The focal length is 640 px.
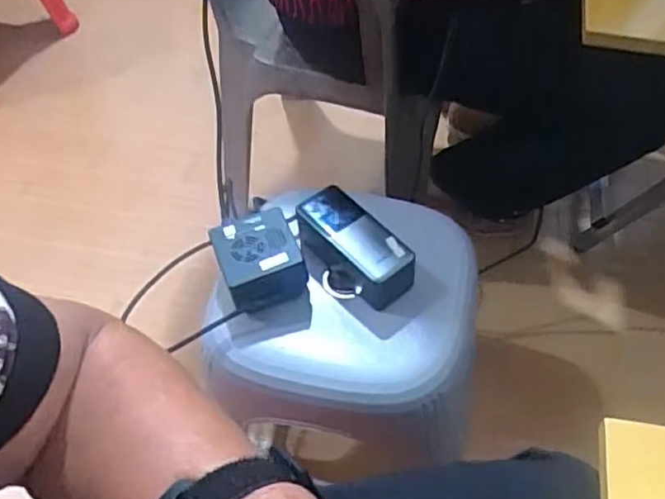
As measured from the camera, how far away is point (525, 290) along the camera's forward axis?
0.995 metres

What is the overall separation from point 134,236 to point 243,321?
0.531 meters

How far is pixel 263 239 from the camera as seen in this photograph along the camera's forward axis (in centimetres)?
62.1

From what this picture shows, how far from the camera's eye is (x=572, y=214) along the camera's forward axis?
3.727ft

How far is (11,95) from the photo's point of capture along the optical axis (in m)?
1.413

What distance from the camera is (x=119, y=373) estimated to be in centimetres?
28.7

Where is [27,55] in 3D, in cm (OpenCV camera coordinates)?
(-64.9, -42.0, 151.7)

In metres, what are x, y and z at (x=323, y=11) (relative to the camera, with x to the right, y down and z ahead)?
(-0.007, -0.279, 0.770)

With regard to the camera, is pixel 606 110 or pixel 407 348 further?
pixel 606 110

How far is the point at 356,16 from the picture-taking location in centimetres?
75.7

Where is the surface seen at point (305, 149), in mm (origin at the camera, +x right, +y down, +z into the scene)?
(-46, -196, 1282)

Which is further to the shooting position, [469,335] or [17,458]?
[469,335]

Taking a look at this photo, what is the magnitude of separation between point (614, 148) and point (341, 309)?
409 millimetres

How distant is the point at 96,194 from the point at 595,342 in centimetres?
85.4

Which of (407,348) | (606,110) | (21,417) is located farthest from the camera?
(606,110)

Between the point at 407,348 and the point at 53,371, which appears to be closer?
the point at 53,371

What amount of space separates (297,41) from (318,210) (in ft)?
1.077

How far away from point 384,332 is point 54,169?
0.819m

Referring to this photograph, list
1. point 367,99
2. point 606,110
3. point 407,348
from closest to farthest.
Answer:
point 407,348
point 606,110
point 367,99

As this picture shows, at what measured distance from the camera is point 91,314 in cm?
31.8

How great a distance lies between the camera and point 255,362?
603 mm

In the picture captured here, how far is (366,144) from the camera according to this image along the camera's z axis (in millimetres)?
1262

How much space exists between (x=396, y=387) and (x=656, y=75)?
44.3 cm
